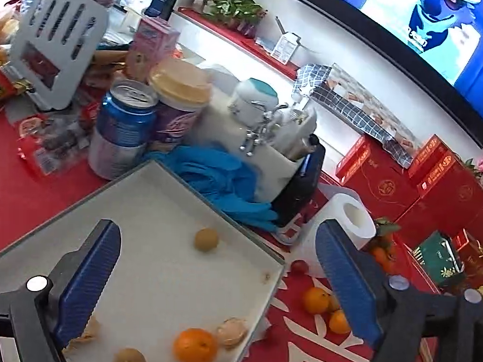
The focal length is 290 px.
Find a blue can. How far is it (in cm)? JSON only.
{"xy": [125, 119], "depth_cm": 25.3}
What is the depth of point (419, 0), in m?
1.170
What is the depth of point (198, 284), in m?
0.250
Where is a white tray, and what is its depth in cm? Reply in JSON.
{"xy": [165, 287], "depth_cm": 23.3}
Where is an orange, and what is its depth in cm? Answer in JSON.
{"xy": [194, 348], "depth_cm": 17.7}
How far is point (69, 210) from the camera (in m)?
0.220
